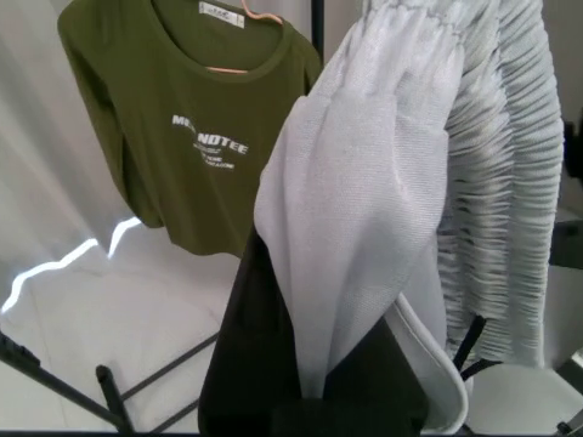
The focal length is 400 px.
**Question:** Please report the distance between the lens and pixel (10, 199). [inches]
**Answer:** Maybe 47 in.

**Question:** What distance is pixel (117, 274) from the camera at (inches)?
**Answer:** Looks like 55 in.

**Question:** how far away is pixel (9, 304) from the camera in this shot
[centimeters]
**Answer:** It's 133 cm away.

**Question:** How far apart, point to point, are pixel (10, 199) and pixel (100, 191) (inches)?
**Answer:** 11 in

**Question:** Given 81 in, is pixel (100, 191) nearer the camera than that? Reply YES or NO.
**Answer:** YES

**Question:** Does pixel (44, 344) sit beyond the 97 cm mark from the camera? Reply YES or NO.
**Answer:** YES

